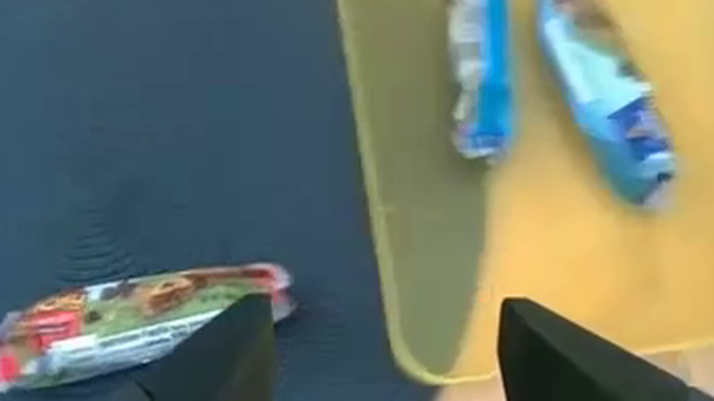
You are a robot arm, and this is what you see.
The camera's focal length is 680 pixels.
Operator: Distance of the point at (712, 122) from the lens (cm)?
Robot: 32.7 centimetres
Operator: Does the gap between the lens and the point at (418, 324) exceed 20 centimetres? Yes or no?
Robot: Yes
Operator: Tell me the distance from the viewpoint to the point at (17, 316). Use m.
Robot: 0.283 metres
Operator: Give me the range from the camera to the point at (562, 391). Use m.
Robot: 0.084 metres
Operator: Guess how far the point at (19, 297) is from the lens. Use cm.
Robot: 30.4 centimetres
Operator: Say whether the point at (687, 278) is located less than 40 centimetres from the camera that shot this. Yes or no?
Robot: Yes
